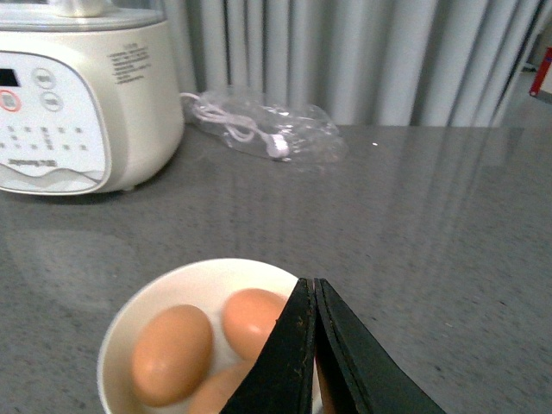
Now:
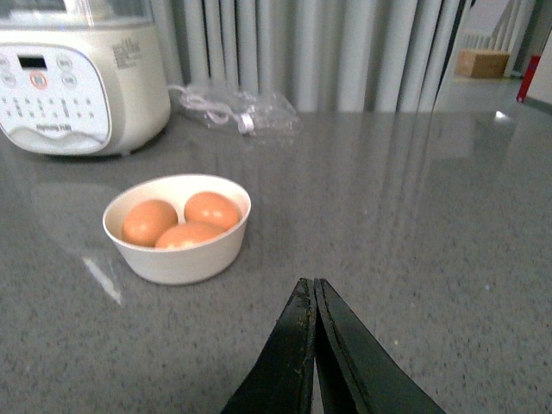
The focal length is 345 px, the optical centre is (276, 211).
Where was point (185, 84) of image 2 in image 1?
[199, 90]
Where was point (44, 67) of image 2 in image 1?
[15, 84]
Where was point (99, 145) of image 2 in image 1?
[95, 184]
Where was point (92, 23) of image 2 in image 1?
[83, 22]
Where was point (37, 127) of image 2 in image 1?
[10, 161]
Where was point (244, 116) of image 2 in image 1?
[277, 138]
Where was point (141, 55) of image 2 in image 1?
[150, 64]
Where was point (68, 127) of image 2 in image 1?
[52, 162]
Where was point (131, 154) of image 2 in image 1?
[136, 189]
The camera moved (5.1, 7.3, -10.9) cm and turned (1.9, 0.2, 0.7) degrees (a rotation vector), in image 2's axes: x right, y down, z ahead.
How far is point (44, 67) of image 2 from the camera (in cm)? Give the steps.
Same point in image 1: (15, 84)
Lens distortion: small
With the camera's turn undone = (15, 84) rotated by (-1.9, -0.2, -0.7) degrees = (15, 100)
Parallax in y = 100 − 67 = 33 px
Pixels from centre = 100 − 211 = -111 px
Depth = (focal length × move down − pixels from centre × move ahead) / parallax = (345 × 7.3 − (-111) × (-10.9)) / 33 = (2518.5 − 1209.9) / 33 = 1308.6 / 33 = 39.7 cm
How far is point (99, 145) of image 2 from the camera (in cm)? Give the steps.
Same point in image 1: (95, 184)
Lens distortion: small
With the camera's turn undone = (95, 184) rotated by (-1.9, -0.2, -0.7) degrees = (94, 198)
Parallax in y = 198 − 145 = 53 px
Pixels from centre = 198 − 211 = -13 px
Depth = (focal length × move down − pixels from centre × move ahead) / parallax = (345 × 7.3 − (-13) × (-10.9)) / 53 = (2518.5 − 141.7) / 53 = 2376.8 / 53 = 44.8 cm
